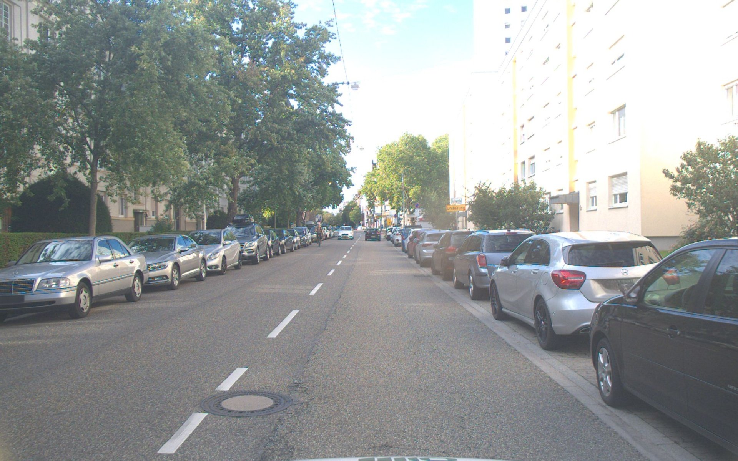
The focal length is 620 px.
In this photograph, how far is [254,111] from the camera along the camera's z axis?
4305 cm

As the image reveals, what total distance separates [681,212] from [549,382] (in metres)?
20.5

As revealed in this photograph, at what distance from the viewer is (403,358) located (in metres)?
7.39

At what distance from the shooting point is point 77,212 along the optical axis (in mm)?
26866

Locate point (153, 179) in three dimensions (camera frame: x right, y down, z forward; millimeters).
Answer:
(-8065, -1652, 22549)

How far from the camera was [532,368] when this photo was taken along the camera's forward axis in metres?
6.85

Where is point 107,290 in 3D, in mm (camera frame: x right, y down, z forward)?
(-5178, 1174, 11994)

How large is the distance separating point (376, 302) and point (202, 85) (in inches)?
495

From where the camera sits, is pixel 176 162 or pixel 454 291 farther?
pixel 176 162

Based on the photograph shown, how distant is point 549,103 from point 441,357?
3517 cm

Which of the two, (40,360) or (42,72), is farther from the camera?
(42,72)

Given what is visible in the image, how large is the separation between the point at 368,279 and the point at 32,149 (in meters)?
12.5

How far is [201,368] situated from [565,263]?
14.7ft

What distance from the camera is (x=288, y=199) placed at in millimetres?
67805

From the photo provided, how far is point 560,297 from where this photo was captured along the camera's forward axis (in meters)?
7.68

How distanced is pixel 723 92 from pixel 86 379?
2377 centimetres

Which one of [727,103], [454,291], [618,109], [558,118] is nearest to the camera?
[454,291]

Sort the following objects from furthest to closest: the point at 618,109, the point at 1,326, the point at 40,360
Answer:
the point at 618,109, the point at 1,326, the point at 40,360

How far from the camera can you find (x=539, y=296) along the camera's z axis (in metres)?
8.10

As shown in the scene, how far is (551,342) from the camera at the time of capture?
783 cm

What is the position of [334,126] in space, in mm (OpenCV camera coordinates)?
(-3146, -7396, 48233)

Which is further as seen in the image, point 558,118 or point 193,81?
point 558,118

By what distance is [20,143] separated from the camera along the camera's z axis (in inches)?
818
